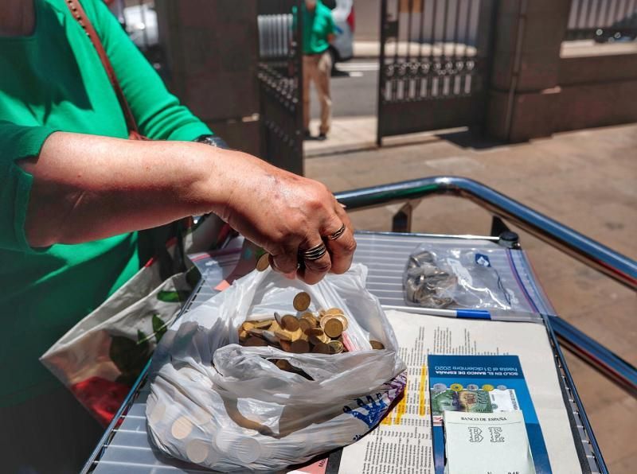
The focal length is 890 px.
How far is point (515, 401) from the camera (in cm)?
102.0
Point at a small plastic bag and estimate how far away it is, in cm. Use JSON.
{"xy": [460, 279], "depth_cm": 123.7}
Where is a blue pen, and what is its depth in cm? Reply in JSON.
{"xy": [446, 312], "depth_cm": 116.8}
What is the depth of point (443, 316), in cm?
116.6
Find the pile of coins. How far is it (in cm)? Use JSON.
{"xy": [299, 332], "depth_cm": 106.3}
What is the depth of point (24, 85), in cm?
106.7
